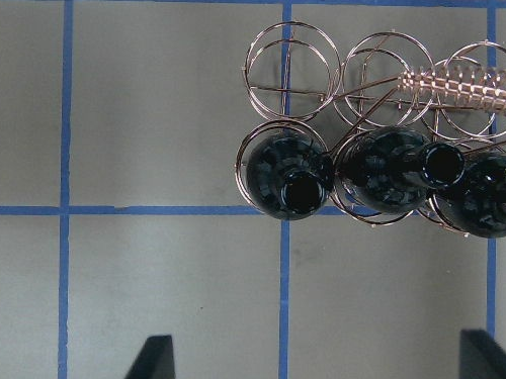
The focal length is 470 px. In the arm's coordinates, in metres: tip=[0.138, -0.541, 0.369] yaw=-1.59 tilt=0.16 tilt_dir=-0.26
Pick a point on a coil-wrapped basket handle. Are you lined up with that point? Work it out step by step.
Coil-wrapped basket handle: pixel (489, 94)
Spot straight below the gripper: (278, 240)
Error right in the image ≈ 0.085 m
Error up in the image ≈ 0.095 m
Image right, in the arm's axes = (cos(yaw), sin(yaw)) = (cos(-1.59), sin(-1.59)) = (-0.019, -1.000)
Image up, in the arm's axes = (-sin(yaw), cos(yaw)) = (1.000, -0.019)
Move = error right × image right + error up × image up = 0.085 × (-0.019, -1.000) + 0.095 × (1.000, -0.019) = (0.093, -0.087) m
New position = tip + move = (0.138, -0.541) + (0.093, -0.087) = (0.231, -0.628) m
Distance to move = √(0.093² + (-0.087)²) = 0.127 m
Lined up (within 0.02 m)? 0.127 ≥ 0.02, so no
